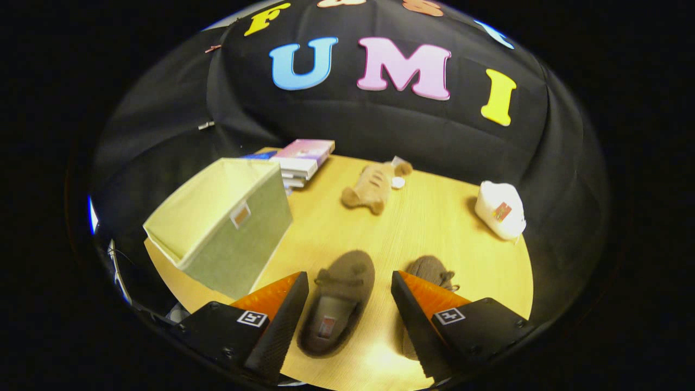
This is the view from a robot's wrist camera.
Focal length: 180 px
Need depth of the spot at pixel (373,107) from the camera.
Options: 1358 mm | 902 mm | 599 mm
599 mm
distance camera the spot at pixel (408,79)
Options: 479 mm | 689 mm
479 mm
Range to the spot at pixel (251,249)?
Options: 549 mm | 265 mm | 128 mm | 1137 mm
265 mm
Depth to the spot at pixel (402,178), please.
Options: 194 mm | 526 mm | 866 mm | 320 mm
526 mm
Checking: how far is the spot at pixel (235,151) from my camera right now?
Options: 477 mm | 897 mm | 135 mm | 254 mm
897 mm
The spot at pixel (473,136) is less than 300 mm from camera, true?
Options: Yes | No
No
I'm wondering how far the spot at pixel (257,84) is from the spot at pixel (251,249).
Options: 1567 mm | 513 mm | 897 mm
897 mm
